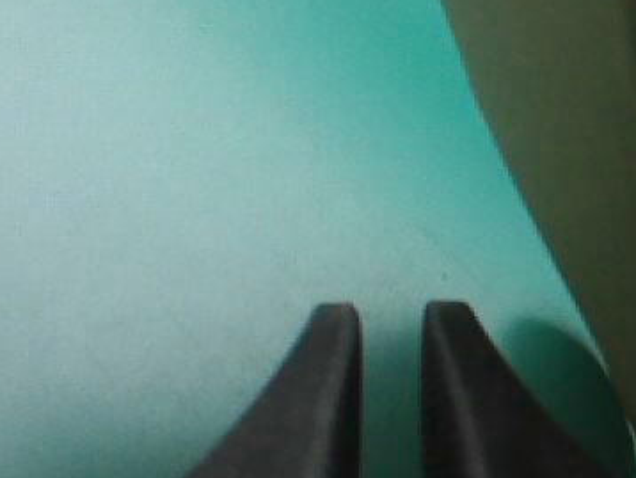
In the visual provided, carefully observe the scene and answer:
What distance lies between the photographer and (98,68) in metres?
0.574

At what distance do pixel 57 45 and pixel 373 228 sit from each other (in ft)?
0.775

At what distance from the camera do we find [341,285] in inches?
21.49

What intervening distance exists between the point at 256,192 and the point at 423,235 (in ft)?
0.407

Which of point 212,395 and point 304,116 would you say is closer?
point 212,395

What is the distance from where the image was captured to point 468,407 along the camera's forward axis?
0.301 ft

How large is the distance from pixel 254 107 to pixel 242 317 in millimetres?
180

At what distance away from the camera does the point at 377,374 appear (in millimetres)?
516

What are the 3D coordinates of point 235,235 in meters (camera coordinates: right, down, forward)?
(-0.049, -0.003, 0.533)

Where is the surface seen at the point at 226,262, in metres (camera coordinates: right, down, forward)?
(-0.052, 0.013, 0.518)

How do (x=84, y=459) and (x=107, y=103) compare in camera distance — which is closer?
(x=84, y=459)

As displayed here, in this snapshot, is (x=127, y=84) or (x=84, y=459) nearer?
(x=84, y=459)

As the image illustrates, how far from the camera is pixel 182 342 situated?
47.2cm

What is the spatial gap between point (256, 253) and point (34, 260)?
12.6 centimetres

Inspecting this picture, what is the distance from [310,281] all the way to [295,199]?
6.5 cm

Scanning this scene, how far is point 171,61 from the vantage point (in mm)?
609

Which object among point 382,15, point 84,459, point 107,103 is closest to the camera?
point 84,459

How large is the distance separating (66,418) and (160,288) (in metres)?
0.089

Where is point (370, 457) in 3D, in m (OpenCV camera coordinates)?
(0.028, 0.114, 0.478)

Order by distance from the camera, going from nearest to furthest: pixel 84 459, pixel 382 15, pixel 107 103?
1. pixel 84 459
2. pixel 107 103
3. pixel 382 15

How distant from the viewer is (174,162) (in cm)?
54.9

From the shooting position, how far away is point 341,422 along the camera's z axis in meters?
0.097

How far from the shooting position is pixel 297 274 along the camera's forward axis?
1.758 feet
